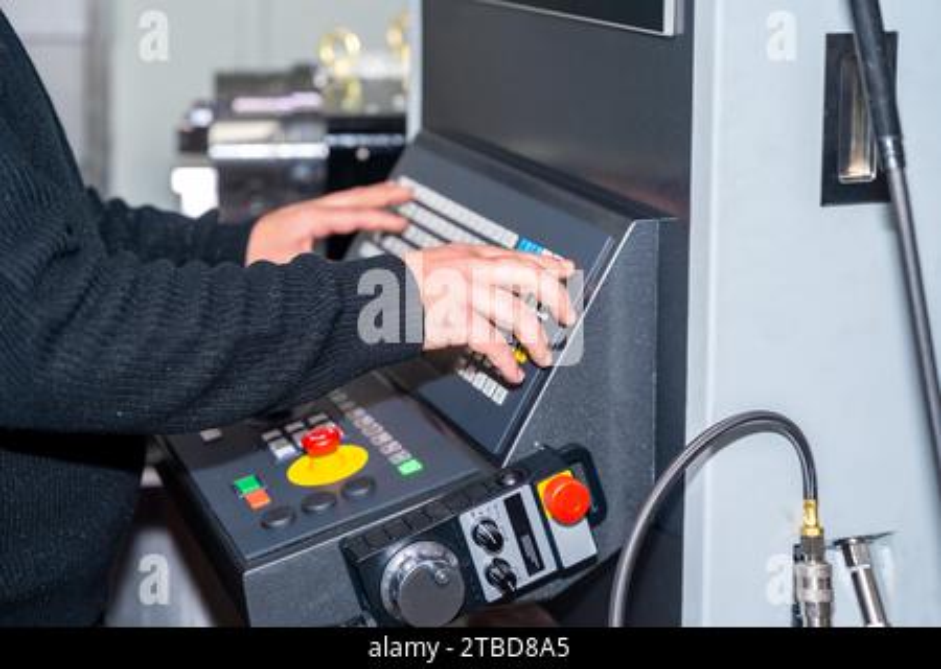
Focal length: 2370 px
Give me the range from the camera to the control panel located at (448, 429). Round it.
227cm

